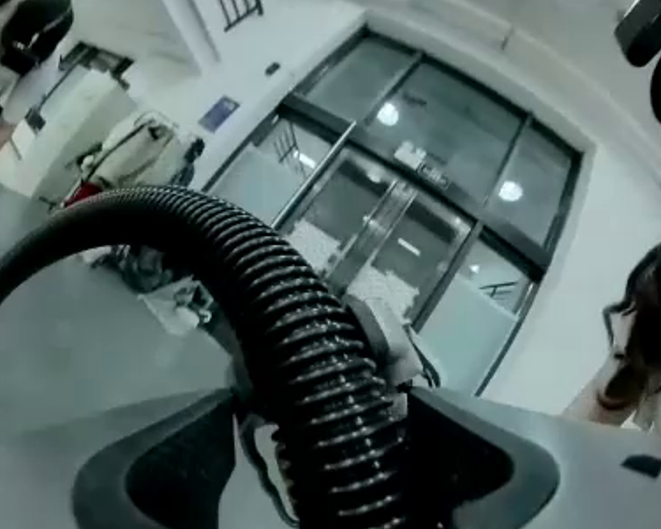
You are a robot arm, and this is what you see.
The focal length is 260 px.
Point <117, 94> lies at roughly 7 feet from the camera.
Point <529, 163> lies at roughly 9 feet from the camera.
The estimated depth of point <184, 103> from the camera is 8 feet.
Comparing point <462, 346> with point <471, 106>, the nearer to the camera is point <462, 346>.
A straight line from point <184, 103> to point <485, 106> would be 12 feet long.
The depth at point <450, 221> is 8 feet.
In the real scene, point <117, 94> and point <462, 346> are separated by 15 feet, point to point.
